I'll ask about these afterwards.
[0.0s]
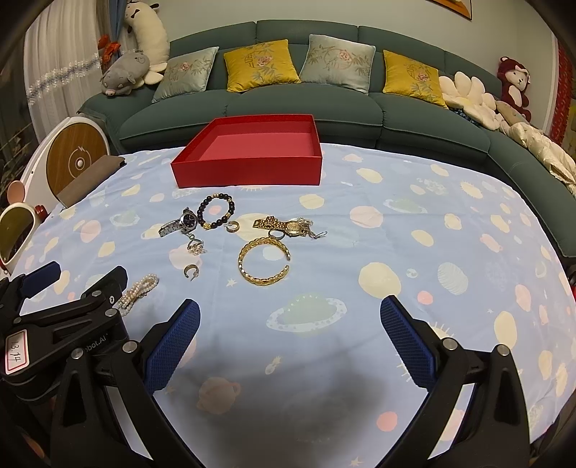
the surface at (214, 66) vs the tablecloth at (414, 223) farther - The surface at (214, 66).
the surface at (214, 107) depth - 881 millimeters.
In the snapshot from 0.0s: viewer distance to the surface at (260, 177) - 330 millimeters.
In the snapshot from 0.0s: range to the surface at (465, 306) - 184 millimeters.
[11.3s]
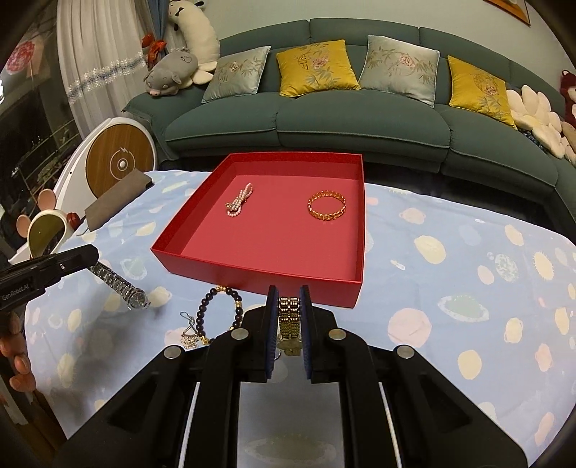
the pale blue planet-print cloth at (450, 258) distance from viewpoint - 227 millimeters.
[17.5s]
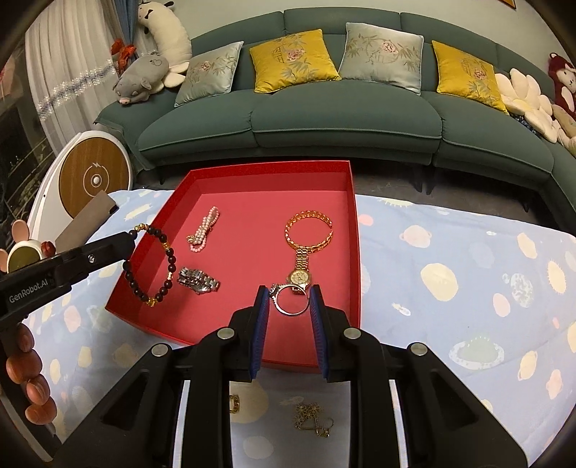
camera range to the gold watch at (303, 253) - 226 millimeters.
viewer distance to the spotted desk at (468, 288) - 175 millimeters.
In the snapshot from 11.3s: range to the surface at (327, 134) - 779 millimeters.
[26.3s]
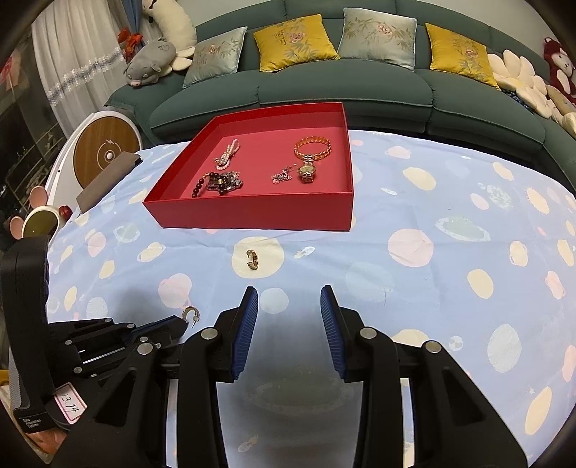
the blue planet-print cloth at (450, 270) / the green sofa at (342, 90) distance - 774 millimeters.
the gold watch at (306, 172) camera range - 261 millimeters.
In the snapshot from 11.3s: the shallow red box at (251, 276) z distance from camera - 207 millimeters.
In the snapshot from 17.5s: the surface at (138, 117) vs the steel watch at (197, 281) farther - The surface at (138, 117).
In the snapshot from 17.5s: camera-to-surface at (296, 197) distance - 306 millimeters.
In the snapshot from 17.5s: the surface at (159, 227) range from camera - 254 millimeters.
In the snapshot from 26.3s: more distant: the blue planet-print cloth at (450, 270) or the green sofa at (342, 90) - The green sofa.
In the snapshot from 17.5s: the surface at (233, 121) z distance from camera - 774 millimeters.
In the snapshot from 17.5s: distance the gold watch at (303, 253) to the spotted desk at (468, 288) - 189 millimeters.
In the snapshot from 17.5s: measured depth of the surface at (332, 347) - 74 millimeters.
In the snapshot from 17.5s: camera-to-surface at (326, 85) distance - 793 millimeters.
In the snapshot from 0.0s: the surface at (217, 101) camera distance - 908 millimeters.
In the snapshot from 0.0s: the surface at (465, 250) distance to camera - 241 millimeters.
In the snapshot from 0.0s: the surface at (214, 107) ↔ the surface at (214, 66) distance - 573 millimeters.
